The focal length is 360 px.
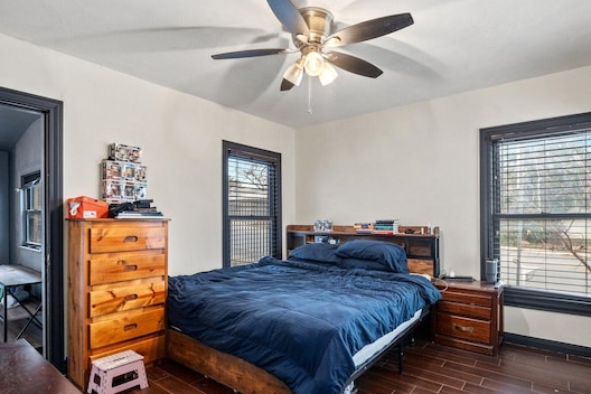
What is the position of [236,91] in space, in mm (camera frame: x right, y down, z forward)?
(-624, -1114, 3813)

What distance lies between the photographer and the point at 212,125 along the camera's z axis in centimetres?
417

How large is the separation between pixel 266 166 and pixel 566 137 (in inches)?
133

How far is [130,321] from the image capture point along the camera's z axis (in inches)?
109

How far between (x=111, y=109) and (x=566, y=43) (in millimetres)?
3808

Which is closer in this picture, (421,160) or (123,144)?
(123,144)

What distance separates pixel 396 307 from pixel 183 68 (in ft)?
8.97

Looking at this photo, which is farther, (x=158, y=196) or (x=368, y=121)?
(x=368, y=121)

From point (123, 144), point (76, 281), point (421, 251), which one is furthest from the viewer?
point (421, 251)

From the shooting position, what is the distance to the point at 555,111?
343 cm

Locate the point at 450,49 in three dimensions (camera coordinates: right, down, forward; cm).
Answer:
(124, -118, 293)

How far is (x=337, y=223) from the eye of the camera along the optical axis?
483cm

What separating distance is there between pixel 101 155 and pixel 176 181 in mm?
790

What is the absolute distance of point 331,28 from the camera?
2.54 meters

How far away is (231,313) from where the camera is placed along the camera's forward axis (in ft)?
8.10

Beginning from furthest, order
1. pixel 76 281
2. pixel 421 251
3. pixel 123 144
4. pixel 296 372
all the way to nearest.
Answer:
pixel 421 251 → pixel 123 144 → pixel 76 281 → pixel 296 372

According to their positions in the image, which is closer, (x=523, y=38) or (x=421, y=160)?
(x=523, y=38)

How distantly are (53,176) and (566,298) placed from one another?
15.1ft

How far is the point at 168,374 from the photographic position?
9.08ft

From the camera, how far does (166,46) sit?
9.35ft

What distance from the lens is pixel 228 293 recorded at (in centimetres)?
285

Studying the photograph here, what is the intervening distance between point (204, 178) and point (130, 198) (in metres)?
0.94

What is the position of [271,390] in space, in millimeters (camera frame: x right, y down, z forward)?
(-151, 1204, 2187)
